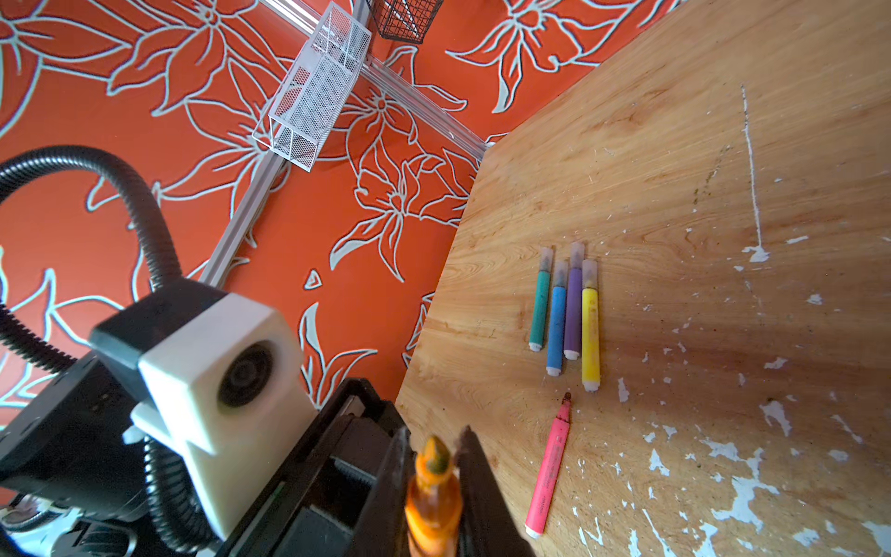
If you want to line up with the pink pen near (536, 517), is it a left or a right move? Right.
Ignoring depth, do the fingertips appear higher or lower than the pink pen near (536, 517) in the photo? Higher.
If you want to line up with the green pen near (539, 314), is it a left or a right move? Right.
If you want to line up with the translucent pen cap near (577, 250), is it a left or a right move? Right.
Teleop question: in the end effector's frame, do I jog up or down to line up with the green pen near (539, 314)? Down.
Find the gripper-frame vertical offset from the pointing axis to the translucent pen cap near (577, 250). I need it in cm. 6.5cm down.
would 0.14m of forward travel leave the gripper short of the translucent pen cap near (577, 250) Yes.
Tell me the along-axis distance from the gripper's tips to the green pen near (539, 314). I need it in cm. Approximately 26.1cm.
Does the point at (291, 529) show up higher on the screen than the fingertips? No.
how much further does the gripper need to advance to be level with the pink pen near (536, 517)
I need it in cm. Approximately 9.6cm.
